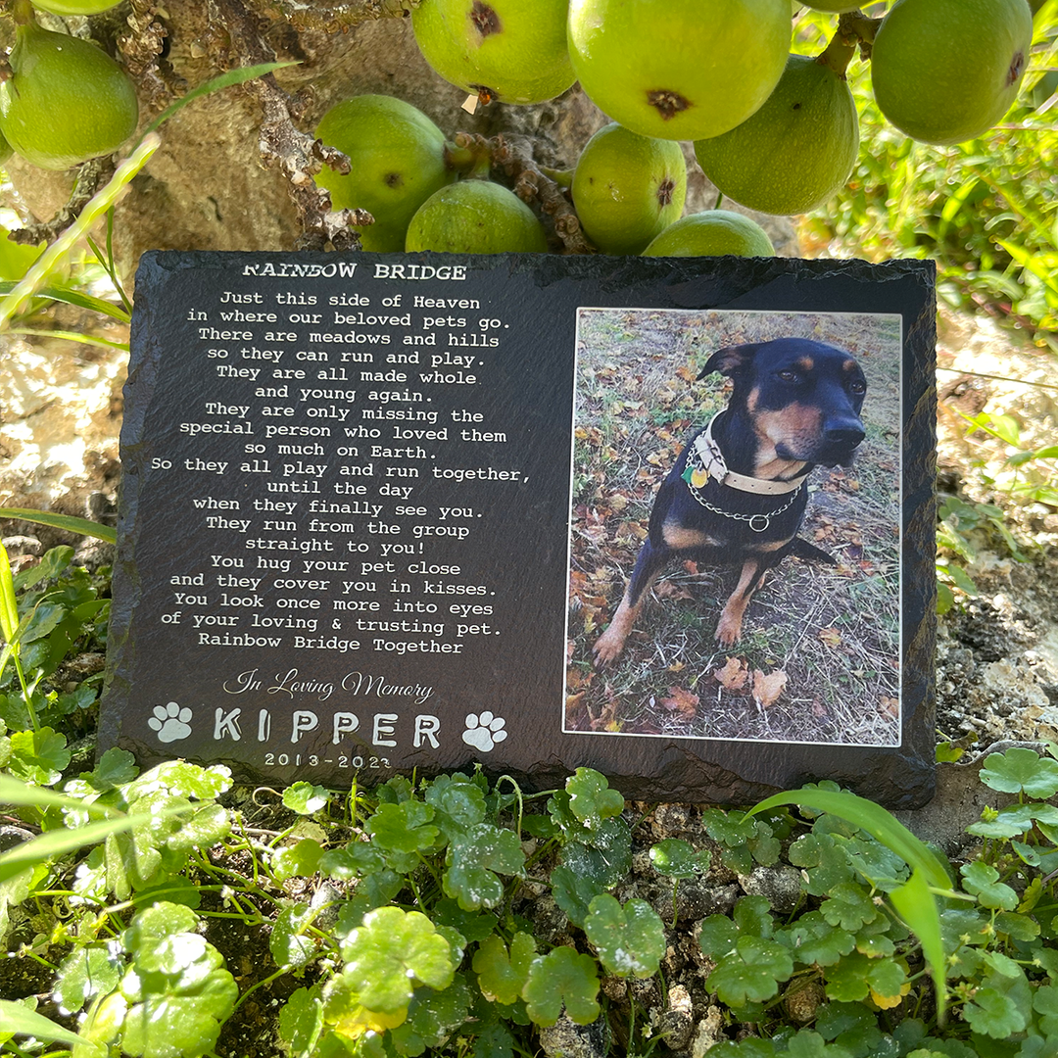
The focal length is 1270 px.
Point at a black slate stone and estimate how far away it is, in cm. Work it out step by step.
Position in the image: (487, 557)
Edges: (119, 526), (931, 532)
Span in the image = sqrt((931 - 119)^2 + (532 - 526)^2) = 812 px
True span ≈ 25.8 cm
Distance from the camera = focal length * true span / span in the image = 1270 * 25.8 / 812 = 40.4 cm
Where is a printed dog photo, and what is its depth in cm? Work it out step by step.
Position in the image: (737, 528)
Edges: (733, 312), (740, 738)
Span in the image = sqrt((740 - 733)^2 + (738 - 312)^2) = 426 px
True span ≈ 13.4 cm
Distance from the camera = focal length * true span / span in the image = 1270 * 13.4 / 426 = 39.9 cm
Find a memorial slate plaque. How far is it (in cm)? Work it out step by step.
Position in the image: (519, 519)
Edges: (120, 513), (933, 532)
Span in the image = sqrt((933 - 120)^2 + (532 - 513)^2) = 813 px
True span ≈ 25.8 cm
Distance from the camera = focal length * true span / span in the image = 1270 * 25.8 / 813 = 40.3 cm
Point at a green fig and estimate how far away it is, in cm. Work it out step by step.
Position in the image: (790, 144)
Edges: (728, 197), (848, 91)
Span in the image = sqrt((848 - 728)^2 + (197 - 91)^2) = 160 px
True span ≈ 5.1 cm
Distance from the camera = focal length * true span / span in the image = 1270 * 5.1 / 160 = 40.5 cm
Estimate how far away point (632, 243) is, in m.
0.45
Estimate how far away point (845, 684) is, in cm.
39.0
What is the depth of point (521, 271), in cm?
41.1
